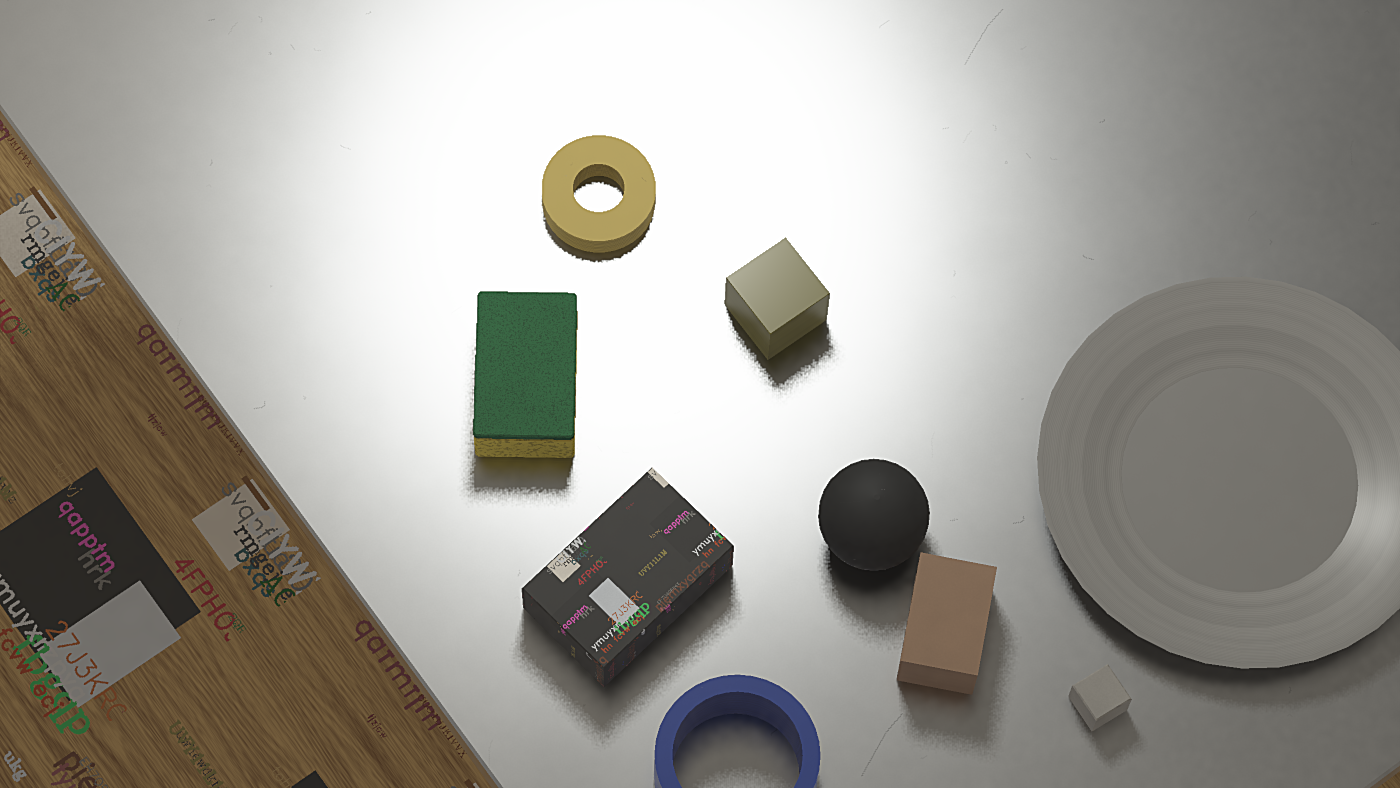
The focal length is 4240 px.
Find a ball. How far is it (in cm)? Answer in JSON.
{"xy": [873, 514], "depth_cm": 250.0}
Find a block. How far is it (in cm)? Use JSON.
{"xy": [946, 623], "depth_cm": 250.2}
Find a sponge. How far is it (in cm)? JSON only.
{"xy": [525, 374], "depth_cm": 255.2}
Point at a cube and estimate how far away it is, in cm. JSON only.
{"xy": [1099, 697], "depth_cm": 250.5}
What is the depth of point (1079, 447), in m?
2.571
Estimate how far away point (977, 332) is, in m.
2.609
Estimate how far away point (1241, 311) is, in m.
2.600
